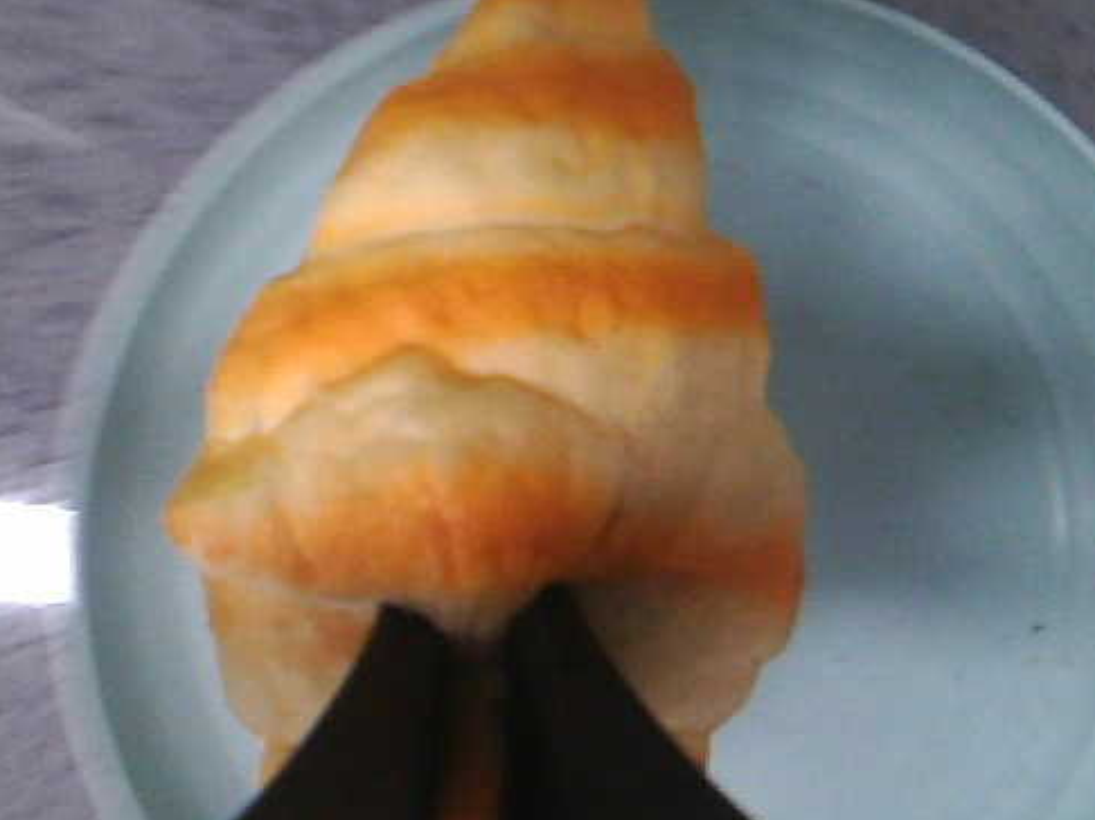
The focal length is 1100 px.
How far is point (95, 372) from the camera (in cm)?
17.4
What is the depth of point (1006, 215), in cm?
19.1
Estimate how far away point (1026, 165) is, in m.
0.184
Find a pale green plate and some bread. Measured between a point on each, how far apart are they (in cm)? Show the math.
Pale green plate: at (972, 731), depth ~ 21.0 cm
Bread: at (492, 397), depth ~ 11.1 cm
Gap in the image plane ~ 11.2 cm
Depth gap = 21.0 - 11.1 = 9.9 cm
Straight-line distance = sqrt(gap in the image plane**2 + depth gap**2) = sqrt(11.2**2 + 9.9**2) = 14.9 cm
